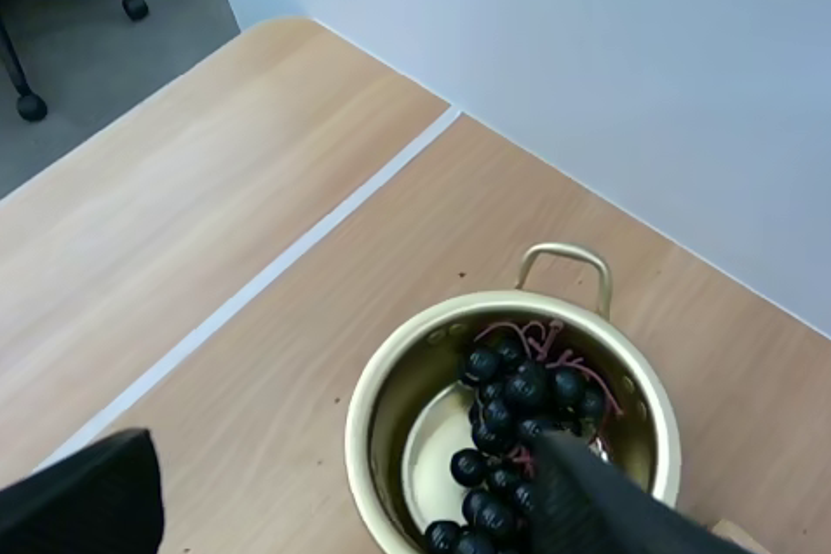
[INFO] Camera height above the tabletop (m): 0.403
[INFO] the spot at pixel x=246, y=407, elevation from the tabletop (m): 0.000
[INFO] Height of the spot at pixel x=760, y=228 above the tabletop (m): 0.055
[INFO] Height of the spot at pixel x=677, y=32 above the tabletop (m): 0.158
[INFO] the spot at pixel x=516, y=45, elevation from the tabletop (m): 0.093
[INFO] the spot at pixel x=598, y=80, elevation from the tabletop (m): 0.101
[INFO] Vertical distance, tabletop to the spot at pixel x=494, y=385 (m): 0.049
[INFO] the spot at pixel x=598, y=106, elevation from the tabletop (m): 0.080
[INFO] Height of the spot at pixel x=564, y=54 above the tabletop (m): 0.107
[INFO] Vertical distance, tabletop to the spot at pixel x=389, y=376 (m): 0.065
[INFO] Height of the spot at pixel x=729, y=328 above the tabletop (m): 0.000
